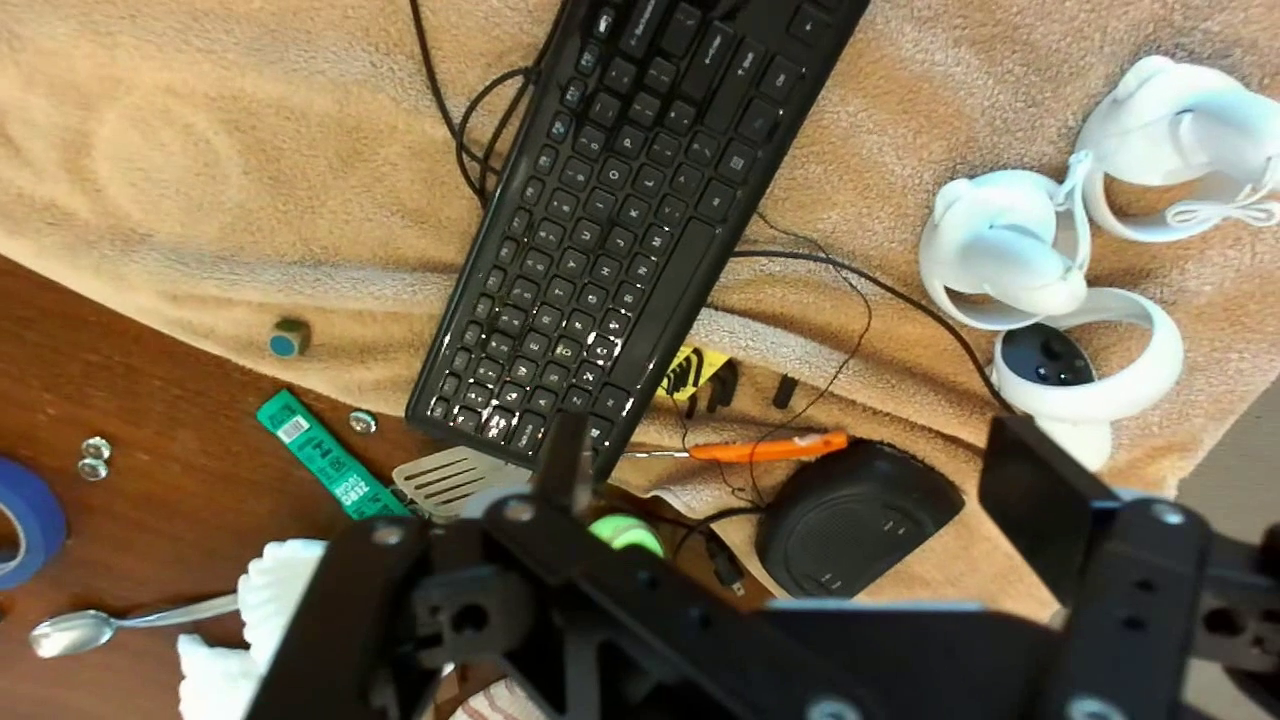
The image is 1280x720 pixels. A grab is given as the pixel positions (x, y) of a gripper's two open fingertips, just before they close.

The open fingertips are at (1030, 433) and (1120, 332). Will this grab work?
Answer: No

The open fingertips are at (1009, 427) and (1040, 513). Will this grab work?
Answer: No

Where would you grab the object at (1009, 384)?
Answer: [[1072, 333], [1075, 427]]

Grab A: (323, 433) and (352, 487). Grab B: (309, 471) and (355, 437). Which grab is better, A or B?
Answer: B

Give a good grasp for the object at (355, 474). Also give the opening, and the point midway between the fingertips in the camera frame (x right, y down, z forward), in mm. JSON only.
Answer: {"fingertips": [[305, 478], [363, 433]], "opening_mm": 65, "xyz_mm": [-228, 68, 536]}

